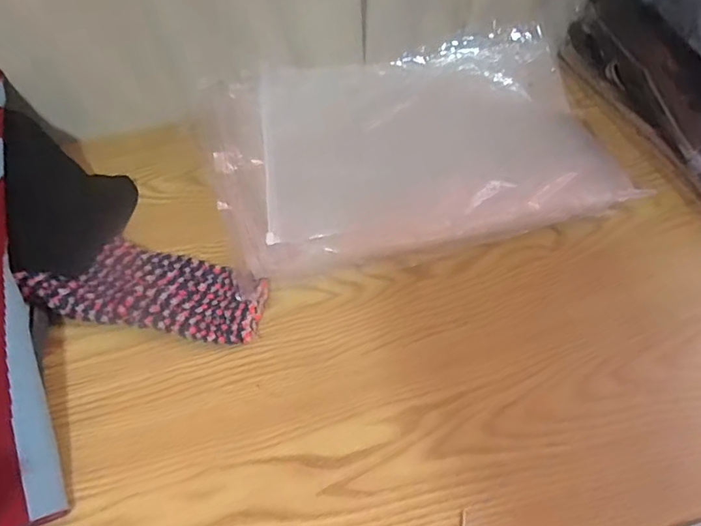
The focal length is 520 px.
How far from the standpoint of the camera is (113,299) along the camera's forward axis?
0.47m

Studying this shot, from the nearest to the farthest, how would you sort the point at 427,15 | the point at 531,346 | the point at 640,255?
the point at 531,346 → the point at 640,255 → the point at 427,15

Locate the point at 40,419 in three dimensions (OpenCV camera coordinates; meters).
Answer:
(-0.229, 0.116, 0.384)

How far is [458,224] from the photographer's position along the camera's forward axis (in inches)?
19.79

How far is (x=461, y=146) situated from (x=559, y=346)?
26.3 centimetres

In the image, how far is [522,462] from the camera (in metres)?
0.39

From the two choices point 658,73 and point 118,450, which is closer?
point 118,450

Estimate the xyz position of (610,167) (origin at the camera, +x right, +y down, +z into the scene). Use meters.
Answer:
(0.262, -0.096, 0.523)

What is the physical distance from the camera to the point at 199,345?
454mm

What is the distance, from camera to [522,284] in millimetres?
499

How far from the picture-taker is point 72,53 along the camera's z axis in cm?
62.0

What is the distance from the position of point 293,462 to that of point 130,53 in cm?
52.3

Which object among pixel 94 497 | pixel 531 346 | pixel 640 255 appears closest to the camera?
pixel 94 497

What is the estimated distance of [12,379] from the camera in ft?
1.27

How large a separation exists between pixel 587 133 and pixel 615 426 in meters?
0.32

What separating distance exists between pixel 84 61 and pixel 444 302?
0.52 metres

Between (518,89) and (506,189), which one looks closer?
(506,189)

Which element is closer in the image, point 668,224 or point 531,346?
point 531,346

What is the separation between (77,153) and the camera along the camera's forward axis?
67.0cm

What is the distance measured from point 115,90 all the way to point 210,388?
43.0 cm

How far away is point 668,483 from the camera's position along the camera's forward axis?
1.277 feet

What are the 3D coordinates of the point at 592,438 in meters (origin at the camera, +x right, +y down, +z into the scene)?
(0.191, 0.138, 0.409)

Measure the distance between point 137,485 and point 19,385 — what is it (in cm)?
11.5
